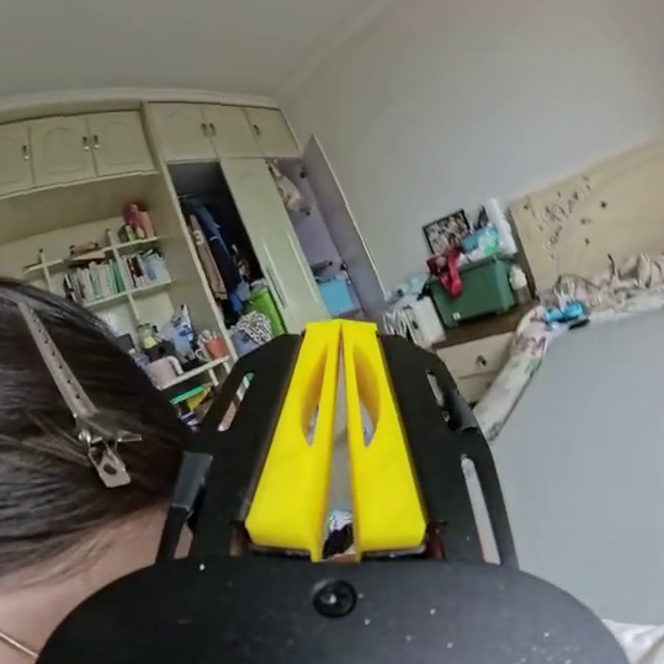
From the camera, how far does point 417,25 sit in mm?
2385

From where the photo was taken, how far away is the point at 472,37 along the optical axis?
2133mm

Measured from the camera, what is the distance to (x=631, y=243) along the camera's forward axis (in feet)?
6.265

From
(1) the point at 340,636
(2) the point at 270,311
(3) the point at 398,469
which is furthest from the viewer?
(2) the point at 270,311

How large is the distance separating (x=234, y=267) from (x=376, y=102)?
2.130 m

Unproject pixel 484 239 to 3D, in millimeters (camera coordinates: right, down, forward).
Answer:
(1253, -760, 2626)

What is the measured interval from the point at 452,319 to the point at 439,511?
306.6 centimetres

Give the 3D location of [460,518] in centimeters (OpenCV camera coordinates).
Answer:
(2.5, 3.6, 6.0)

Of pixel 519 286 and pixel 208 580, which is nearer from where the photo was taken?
pixel 208 580

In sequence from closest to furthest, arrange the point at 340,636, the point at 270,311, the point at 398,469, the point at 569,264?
1. the point at 340,636
2. the point at 398,469
3. the point at 569,264
4. the point at 270,311

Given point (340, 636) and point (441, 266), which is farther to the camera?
point (441, 266)

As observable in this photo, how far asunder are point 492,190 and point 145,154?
125.34 inches

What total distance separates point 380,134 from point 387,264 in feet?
4.231

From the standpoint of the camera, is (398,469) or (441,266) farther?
(441,266)

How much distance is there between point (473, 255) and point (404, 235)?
0.756 meters

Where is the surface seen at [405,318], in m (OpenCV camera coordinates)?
(0.658, -0.122, 3.040)

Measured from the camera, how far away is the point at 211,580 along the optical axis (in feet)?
0.151

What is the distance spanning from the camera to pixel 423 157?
283.0 centimetres

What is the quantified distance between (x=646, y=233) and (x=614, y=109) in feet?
3.068

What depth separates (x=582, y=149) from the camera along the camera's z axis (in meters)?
1.944

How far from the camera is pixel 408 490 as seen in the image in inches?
2.58

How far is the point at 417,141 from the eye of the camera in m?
2.816

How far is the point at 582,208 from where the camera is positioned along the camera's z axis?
2.101m
